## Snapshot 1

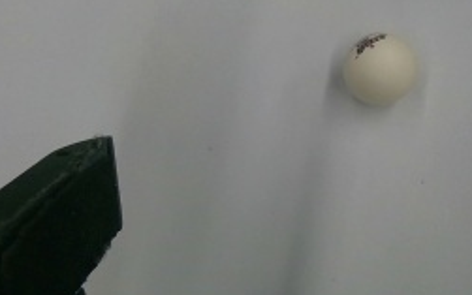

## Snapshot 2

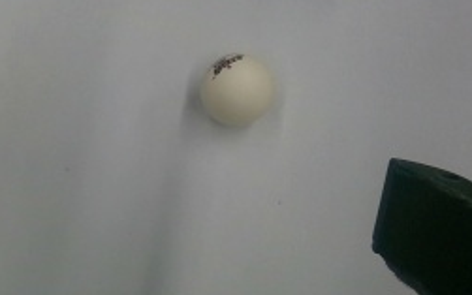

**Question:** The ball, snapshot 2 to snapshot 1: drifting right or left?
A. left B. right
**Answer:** B.

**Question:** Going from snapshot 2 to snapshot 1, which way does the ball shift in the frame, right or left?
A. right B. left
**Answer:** A.

